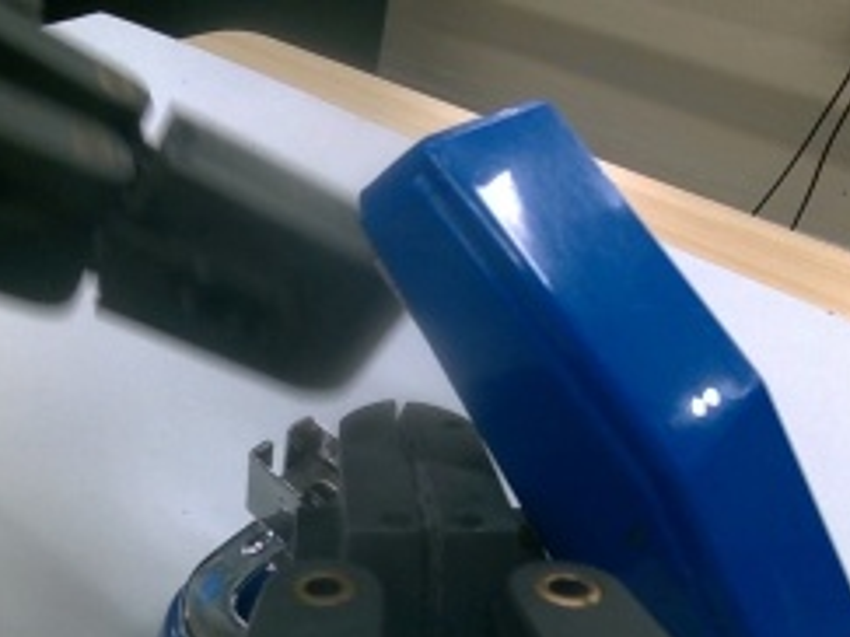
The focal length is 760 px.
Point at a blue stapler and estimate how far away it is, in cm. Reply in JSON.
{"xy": [589, 369], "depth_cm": 6.5}
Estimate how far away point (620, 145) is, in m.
1.28
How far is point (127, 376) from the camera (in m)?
0.20
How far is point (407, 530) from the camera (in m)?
0.06
